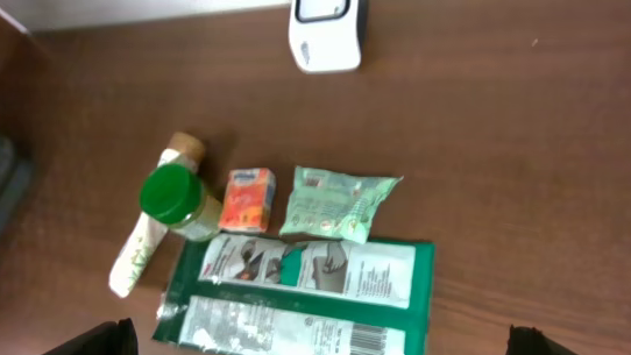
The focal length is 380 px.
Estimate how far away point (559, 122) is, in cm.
38.1
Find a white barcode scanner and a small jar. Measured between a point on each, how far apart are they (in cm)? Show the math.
White barcode scanner: pixel (327, 21), depth ≈ 45.9 cm
Small jar: pixel (177, 201), depth ≈ 39.6 cm
Offset in the image plane ≈ 27.3 cm
Depth offset = 45.9 - 39.6 = 6.3 cm
Total distance = sqrt(offset in the image plane^2 + depth offset^2) = sqrt(27.3^2 + 6.3^2) = 28.0 cm
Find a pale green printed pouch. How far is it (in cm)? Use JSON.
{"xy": [334, 198], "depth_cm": 39.9}
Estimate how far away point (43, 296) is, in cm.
52.3
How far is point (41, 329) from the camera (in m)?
0.500
